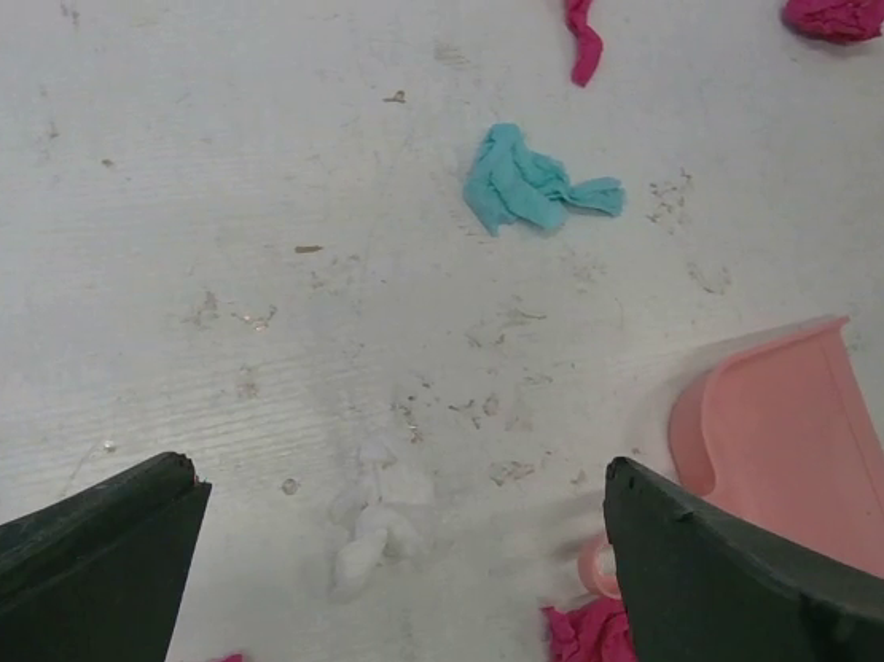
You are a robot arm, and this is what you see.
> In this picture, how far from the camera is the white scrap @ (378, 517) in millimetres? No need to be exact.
297
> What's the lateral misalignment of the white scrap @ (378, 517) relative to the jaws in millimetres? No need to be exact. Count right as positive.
-14
